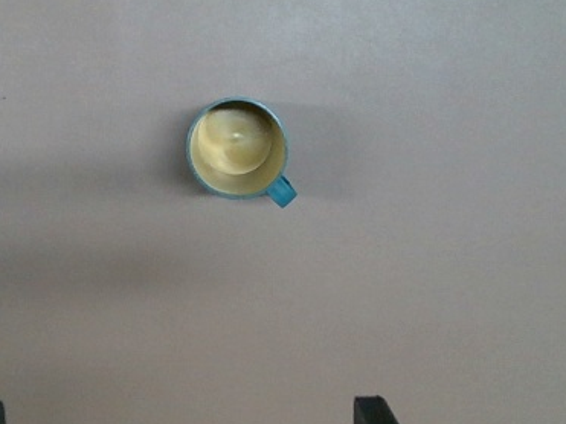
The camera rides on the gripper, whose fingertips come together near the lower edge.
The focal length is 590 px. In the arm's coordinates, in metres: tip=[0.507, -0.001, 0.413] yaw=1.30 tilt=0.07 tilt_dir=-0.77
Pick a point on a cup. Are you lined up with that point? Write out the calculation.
Cup: pixel (237, 148)
Going straight down, the gripper lands at: (220, 178)
Offset right in the picture ~ 0.017 m
Offset up in the picture ~ 0.026 m
Picture right, in the arm's axes = (cos(yaw), sin(yaw)) = (cos(1.30), sin(1.30)) = (0.267, 0.964)
Picture up, in the arm's axes = (-sin(yaw), cos(yaw)) = (-0.964, 0.267)
Move = offset right * picture right + offset up * picture up = 0.017 * (0.267, 0.964) + 0.026 * (-0.964, 0.267) = (-0.021, 0.023) m
Goal = tip + move = (0.507, -0.001) + (-0.021, 0.023) = (0.486, 0.022) m
Distance to move = sqrt((-0.021)**2 + 0.023**2) = 0.031 m
Lined up (within 0.02 m)? 0.031 >= 0.02, so no
